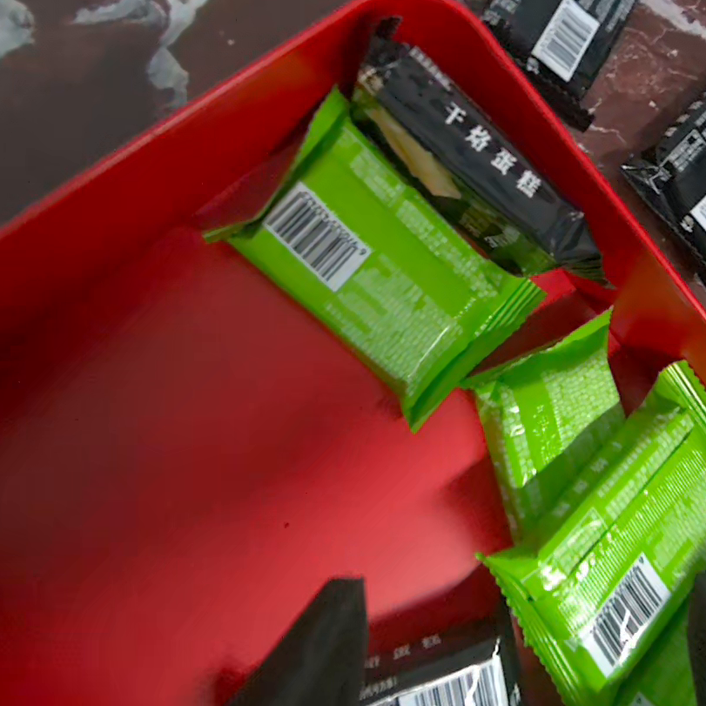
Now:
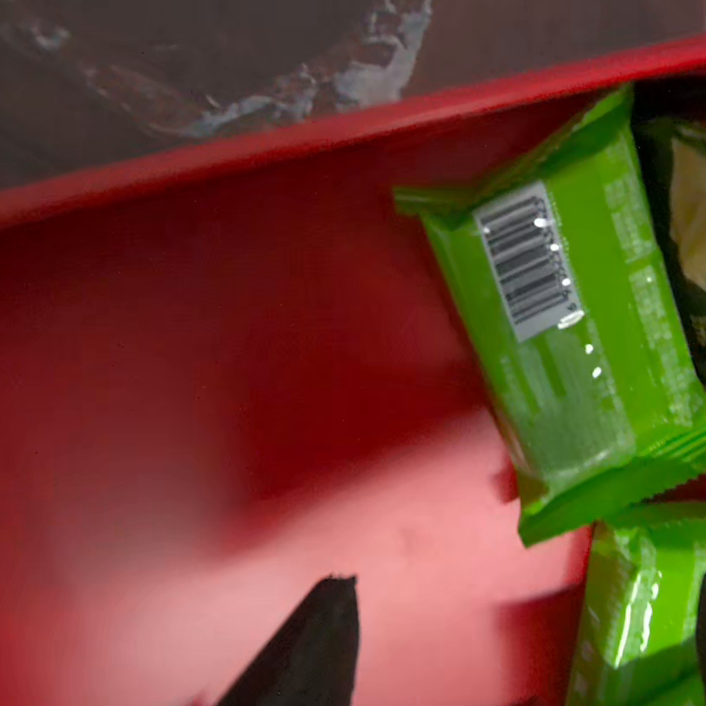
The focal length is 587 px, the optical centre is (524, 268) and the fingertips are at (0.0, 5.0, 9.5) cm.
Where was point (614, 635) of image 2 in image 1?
[510, 465]
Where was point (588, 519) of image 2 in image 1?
[449, 391]
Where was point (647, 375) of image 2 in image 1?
[444, 273]
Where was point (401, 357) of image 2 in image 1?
[274, 347]
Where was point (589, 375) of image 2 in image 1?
[398, 291]
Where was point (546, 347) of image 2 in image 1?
[358, 287]
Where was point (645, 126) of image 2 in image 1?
[355, 114]
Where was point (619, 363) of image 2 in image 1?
[417, 274]
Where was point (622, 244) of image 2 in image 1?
[380, 195]
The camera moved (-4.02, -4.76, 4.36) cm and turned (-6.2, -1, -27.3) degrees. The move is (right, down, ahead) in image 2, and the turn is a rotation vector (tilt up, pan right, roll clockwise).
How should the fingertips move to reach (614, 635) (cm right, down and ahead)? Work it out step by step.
In image 1: (510, 465)
Lens distortion: small
Corrected for the turn = (510, 465) rotated by (6.2, 1, 27.3) degrees = (449, 374)
Shift in y = 374 − 635 = -261 px
Pixels from centre = 374 − 268 = 106 px
Depth = (focal length × move down − pixels from centre × move ahead) / shift = (587 × (-4.76) − 106 × 4.36) / (-261) = (-2794.12 − 462.16) / (-261) = -3256.28 / (-261) = 12.5 cm
Right of the camera ≈ 1.9 cm
Down from the camera ≈ 7.3 cm
Offset = (right, down, depth) − fingertips = (1.9, 7.3, 12.5) − (0.0, 5.0, 9.5) = (1.9, 2.3, 3.0) cm
If I closed now, would that point be between the fingertips? no
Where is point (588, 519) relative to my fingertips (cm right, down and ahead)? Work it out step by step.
In image 1: (449, 391)
Lens distortion: small
Corrected for the turn = (449, 391) rotated by (6.2, 1, 27.3) degrees = (427, 283)
Shift in y = 283 − 519 = -236 px
Pixels from centre = 283 − 268 = 15 px
Depth = (focal length × move down − pixels from centre × move ahead) / shift = (587 × (-4.76) − 15 × 4.36) / (-236) = (-2794.12 − 65.4) / (-236) = -2859.52 / (-236) = 12.1 cm
Right of the camera ≈ 1.3 cm
Down from the camera ≈ 4.9 cm
Offset = (right, down, depth) − fingertips = (1.3, 4.9, 12.1) − (0.0, 5.0, 9.5) = (1.3, -0.1, 2.6) cm
If I closed now, would that point be between the fingertips? no
